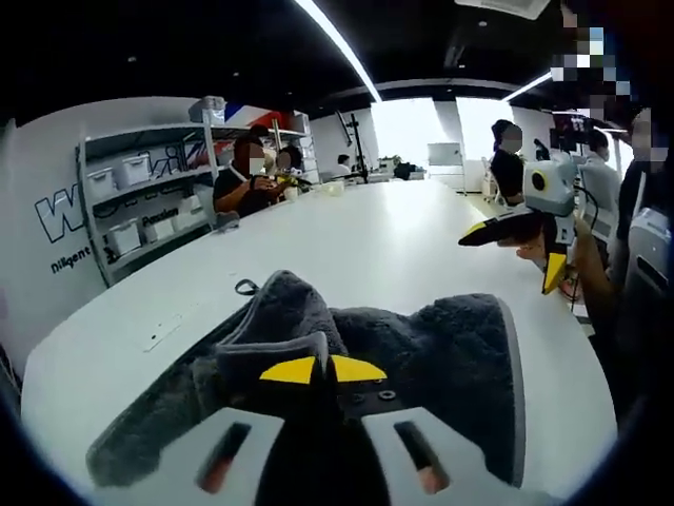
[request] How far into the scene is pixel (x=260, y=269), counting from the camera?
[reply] The depth is 46.2 centimetres.
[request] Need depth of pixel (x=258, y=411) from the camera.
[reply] It's roughly 6.0 centimetres from the lens.
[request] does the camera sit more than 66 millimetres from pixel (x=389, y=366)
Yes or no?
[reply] yes
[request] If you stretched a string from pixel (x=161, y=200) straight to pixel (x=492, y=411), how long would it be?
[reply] It comes to 341.4 centimetres.
